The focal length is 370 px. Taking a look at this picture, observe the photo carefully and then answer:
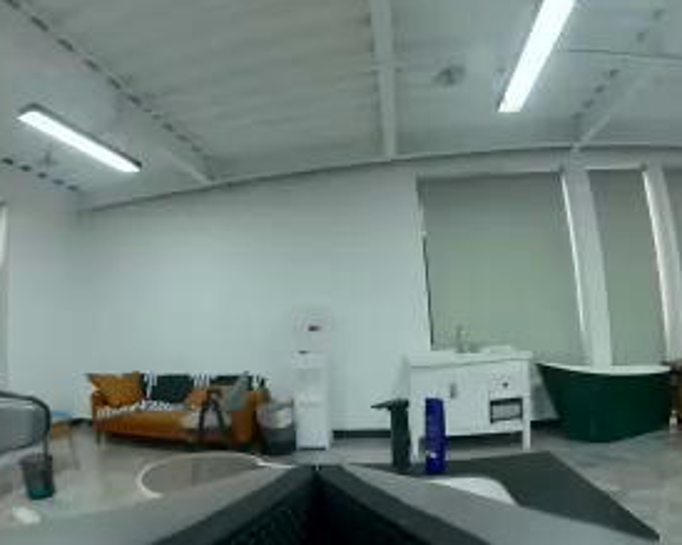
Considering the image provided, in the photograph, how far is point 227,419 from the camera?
2.557 meters

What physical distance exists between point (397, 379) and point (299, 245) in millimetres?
1570

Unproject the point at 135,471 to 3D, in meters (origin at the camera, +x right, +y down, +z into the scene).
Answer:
(-1.587, 1.547, 2.482)

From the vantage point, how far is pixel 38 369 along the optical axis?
10.623 ft

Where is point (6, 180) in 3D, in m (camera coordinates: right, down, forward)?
(-3.316, -0.951, 2.932)

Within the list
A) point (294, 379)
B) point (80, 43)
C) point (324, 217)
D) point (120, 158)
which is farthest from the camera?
point (324, 217)

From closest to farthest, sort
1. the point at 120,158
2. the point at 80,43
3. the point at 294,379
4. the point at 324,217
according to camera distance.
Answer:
the point at 80,43, the point at 120,158, the point at 294,379, the point at 324,217

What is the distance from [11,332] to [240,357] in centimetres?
238.8

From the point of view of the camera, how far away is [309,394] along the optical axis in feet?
10.306

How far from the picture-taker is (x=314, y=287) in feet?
11.694

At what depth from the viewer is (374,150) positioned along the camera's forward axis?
136.35 inches

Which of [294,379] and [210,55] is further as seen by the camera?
[294,379]

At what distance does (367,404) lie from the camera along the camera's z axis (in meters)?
3.359

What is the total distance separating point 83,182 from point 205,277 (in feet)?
6.056

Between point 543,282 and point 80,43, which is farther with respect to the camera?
point 543,282

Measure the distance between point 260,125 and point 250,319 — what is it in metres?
1.814

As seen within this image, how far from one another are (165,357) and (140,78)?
2686 millimetres

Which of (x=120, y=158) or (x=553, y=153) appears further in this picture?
(x=553, y=153)

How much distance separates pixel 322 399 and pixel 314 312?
765mm

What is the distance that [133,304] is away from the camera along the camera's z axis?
12.340ft

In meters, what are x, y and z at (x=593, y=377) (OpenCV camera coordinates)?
(1.941, 0.786, 2.545)

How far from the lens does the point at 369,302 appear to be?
348.6 centimetres

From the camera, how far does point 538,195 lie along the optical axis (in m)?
3.512
